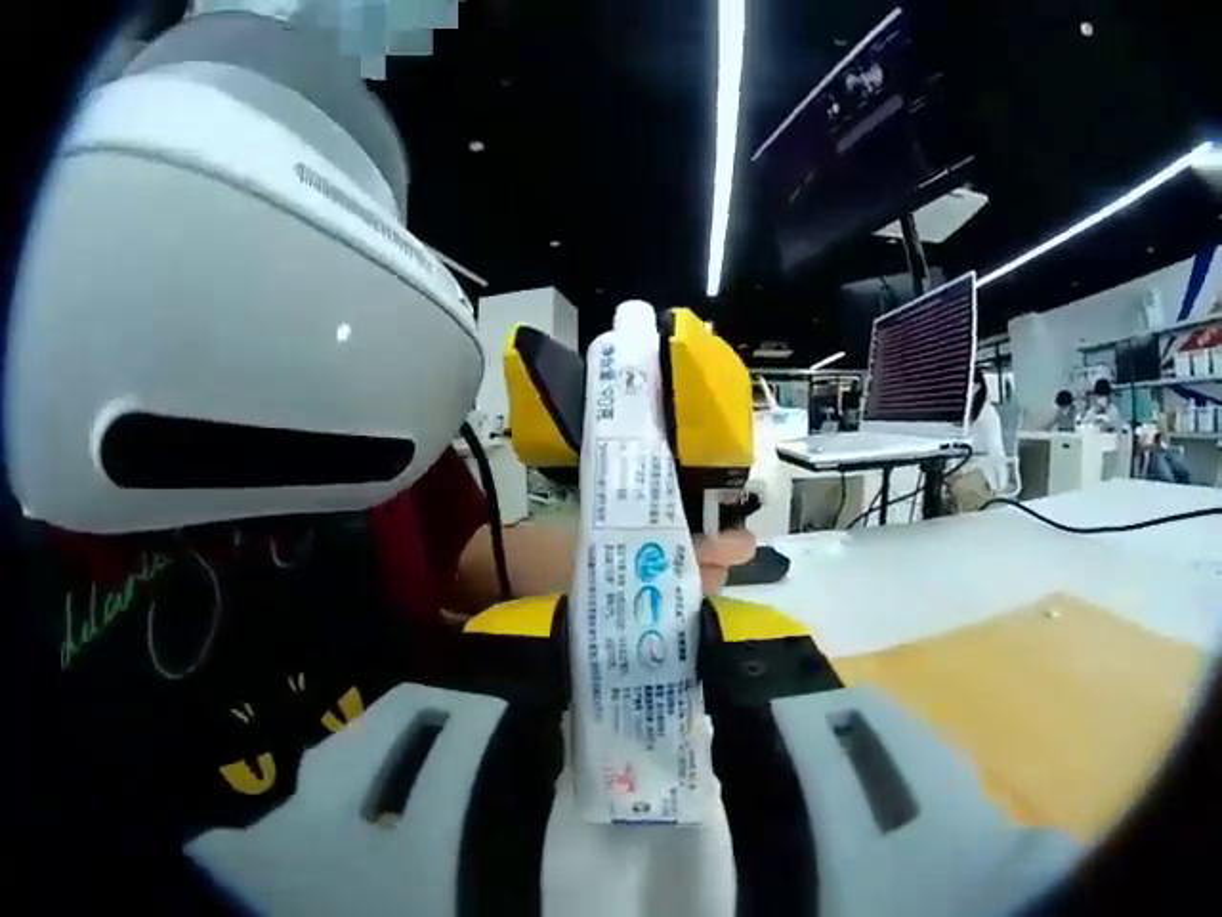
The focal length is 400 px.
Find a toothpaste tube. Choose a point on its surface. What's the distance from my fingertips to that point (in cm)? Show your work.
Where the fingertips would meet: pixel (660, 593), depth ≈ 12.8 cm
Toothpaste tube: pixel (642, 755), depth ≈ 7.6 cm
Forward = object depth - fingertip depth = 7.6 - 12.8 = -5.2 cm
Right of the fingertips ≈ -0.7 cm
Down from the fingertips ≈ 2.6 cm
Distance = √(forward² + right² + down²) = √((-5.2)² + (-0.7)² + 2.6²) = 5.9 cm
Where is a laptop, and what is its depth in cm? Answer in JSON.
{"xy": [923, 344], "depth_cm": 53.7}
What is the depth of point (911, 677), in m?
0.128
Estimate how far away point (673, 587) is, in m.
0.096
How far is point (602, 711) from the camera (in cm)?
8.0
